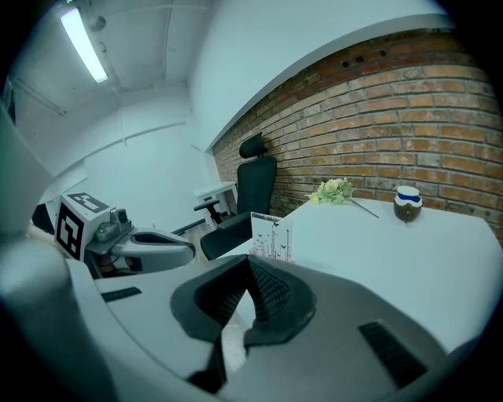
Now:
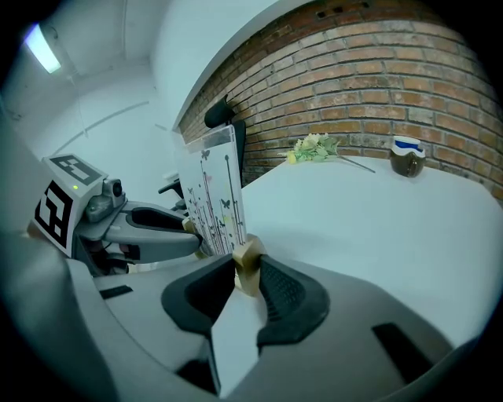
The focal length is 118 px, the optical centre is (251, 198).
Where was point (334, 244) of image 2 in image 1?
[335, 269]
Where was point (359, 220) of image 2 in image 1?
[355, 256]
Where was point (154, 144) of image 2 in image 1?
[188, 162]
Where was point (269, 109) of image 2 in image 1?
[297, 149]
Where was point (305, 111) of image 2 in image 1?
[328, 154]
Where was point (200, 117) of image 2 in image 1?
[233, 145]
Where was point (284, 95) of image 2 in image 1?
[311, 139]
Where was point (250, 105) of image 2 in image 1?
[281, 143]
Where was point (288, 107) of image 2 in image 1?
[314, 150]
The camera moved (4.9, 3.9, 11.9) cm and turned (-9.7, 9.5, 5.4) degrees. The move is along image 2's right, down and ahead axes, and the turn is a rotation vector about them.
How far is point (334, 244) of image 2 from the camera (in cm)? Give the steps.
Match in image 1: (335, 269)
Lens distortion: too large to triangulate
Depth by eye ~ 12.2 cm
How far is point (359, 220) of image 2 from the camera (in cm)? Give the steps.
Match in image 1: (355, 256)
Lens distortion: too large to triangulate
Depth by eye ~ 13.5 cm
